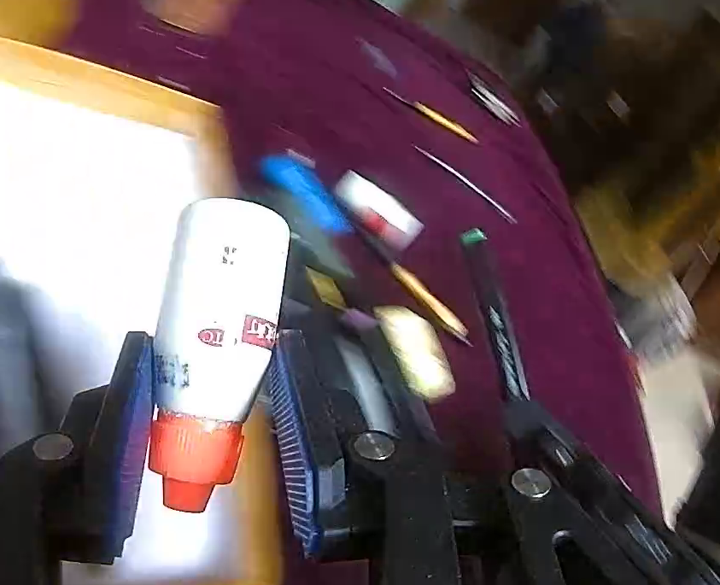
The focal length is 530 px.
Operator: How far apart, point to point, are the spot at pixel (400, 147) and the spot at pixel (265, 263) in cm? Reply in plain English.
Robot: It's about 48.4 centimeters.
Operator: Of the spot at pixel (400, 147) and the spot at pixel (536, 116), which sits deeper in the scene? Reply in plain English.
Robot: I'd go with the spot at pixel (536, 116).
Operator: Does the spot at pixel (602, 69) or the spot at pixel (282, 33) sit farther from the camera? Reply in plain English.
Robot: That would be the spot at pixel (602, 69).
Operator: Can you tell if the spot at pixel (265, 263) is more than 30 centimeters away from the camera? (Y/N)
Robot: N
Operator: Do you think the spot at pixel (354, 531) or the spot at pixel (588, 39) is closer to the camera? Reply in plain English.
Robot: Pretty sure it's the spot at pixel (354, 531).
